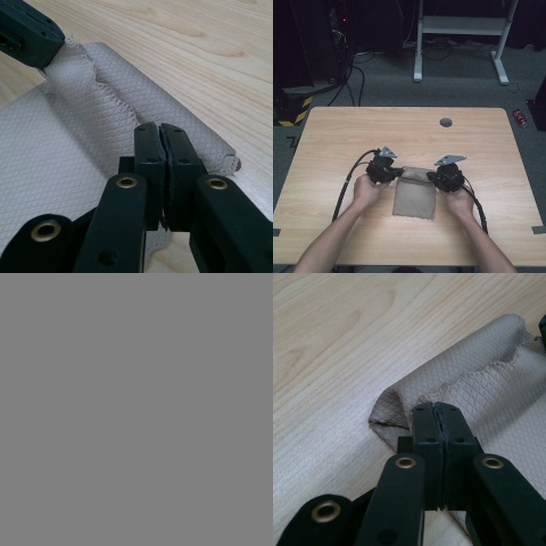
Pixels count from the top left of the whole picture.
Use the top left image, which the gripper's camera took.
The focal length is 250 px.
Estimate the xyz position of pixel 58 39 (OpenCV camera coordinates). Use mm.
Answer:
(-42, -53, 134)

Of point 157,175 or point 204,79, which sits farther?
point 204,79

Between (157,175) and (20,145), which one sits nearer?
(157,175)

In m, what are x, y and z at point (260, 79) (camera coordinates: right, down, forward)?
(0.081, -0.038, 0.161)

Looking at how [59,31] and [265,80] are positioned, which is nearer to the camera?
[59,31]

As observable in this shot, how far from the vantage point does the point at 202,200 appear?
0.064 meters

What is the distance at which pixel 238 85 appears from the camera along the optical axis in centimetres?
15.9

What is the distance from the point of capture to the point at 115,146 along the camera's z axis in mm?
111

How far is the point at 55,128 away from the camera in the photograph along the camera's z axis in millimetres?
153

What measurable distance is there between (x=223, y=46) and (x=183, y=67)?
0.036 meters

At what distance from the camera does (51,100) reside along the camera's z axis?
0.534 feet

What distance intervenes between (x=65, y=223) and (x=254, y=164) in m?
0.110

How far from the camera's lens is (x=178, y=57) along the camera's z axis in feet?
0.575

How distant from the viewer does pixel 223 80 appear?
162 mm

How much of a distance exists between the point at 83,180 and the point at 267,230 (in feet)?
0.299

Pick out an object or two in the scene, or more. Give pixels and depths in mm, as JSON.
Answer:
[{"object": "cloth", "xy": [11, 188], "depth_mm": 136}]

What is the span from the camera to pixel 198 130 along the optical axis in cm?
10.9

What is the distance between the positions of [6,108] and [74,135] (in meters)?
0.053
